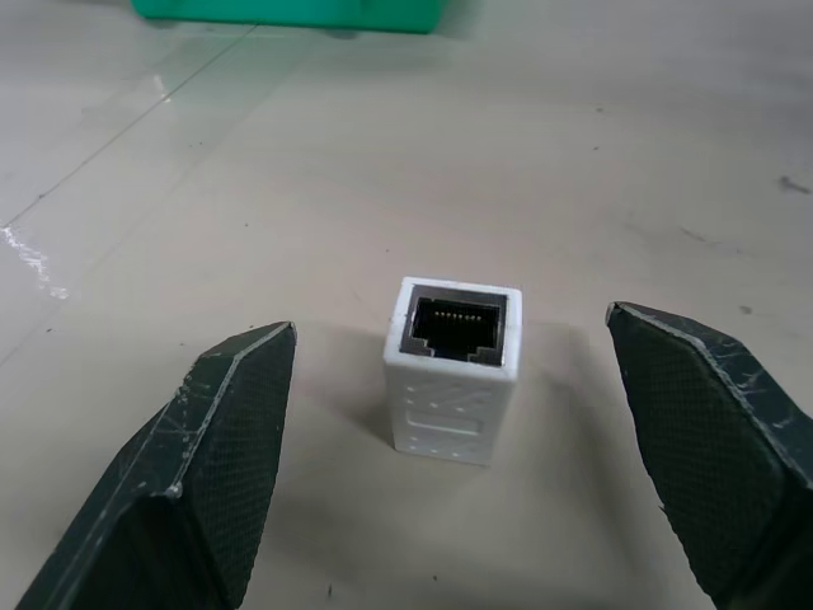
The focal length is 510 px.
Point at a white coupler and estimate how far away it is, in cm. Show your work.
Position in the image: (454, 367)
Endpoints: (385, 364), (517, 379)
Size in pixels = sqrt((517 - 385)**2 + (379 - 364)**2) = 133 px
Real size ~ 2.0 cm
Distance = focal length * real size / size in pixels = 510 * 2.0 / 133 = 7.7 cm
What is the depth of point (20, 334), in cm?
12.2
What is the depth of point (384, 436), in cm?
10.1
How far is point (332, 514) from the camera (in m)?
0.09
